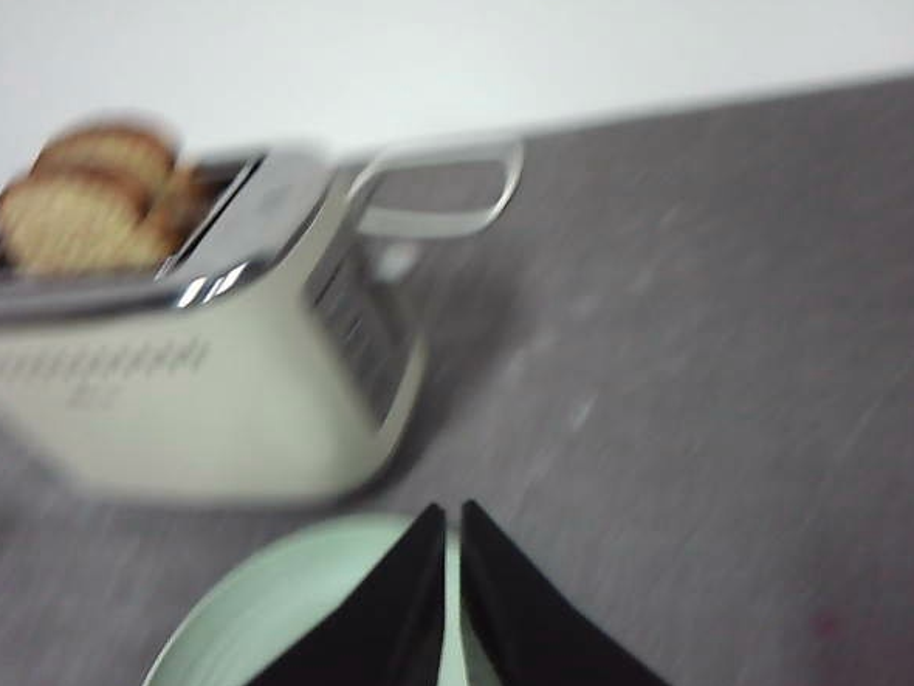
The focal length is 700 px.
nearest to tool tip (the bread at (73, 219) vs the toaster): The toaster.
the plate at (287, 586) gripper-relative location: Left: 89 millimeters, down: 184 millimeters, forward: 207 millimeters.
